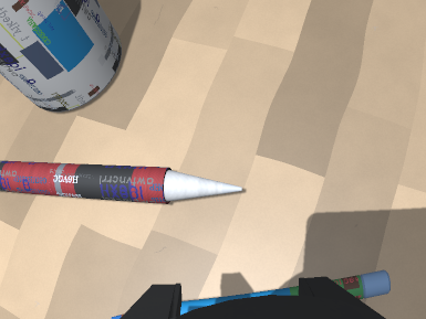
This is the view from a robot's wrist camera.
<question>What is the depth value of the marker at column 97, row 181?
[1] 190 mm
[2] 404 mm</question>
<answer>[1]</answer>
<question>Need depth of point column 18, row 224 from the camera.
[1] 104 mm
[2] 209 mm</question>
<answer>[2]</answer>
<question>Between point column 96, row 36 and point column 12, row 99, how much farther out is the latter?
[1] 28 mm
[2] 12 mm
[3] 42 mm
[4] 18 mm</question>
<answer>[3]</answer>
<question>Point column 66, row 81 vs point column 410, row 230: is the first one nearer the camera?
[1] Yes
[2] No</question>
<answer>[2]</answer>
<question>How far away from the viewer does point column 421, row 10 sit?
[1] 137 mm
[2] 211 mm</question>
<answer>[2]</answer>
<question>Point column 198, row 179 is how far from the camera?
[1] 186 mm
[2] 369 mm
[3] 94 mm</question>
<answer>[1]</answer>
